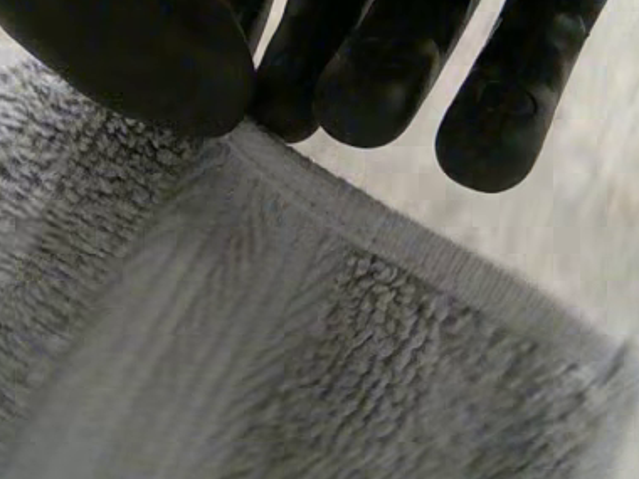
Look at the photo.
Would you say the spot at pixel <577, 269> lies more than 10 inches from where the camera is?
Yes.

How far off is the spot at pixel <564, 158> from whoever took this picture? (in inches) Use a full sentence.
The spot at pixel <564, 158> appears at a camera distance of 21.5 inches.

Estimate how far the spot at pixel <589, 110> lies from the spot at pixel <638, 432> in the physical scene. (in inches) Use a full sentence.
The actual distance between the spot at pixel <638, 432> and the spot at pixel <589, 110> is close to 9.9 inches.

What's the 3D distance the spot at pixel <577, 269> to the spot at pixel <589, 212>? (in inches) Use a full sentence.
The vector from the spot at pixel <577, 269> to the spot at pixel <589, 212> has a length of 1.8 inches.

